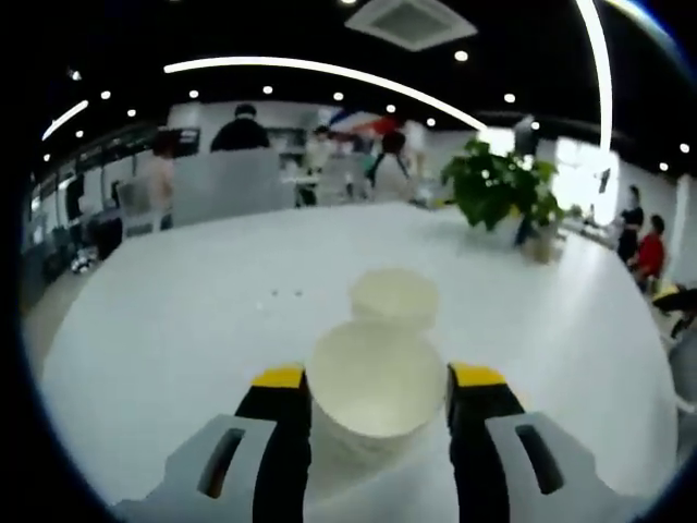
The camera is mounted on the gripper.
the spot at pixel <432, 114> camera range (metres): 5.5
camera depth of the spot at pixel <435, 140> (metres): 5.8
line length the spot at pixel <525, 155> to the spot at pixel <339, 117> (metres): 4.5
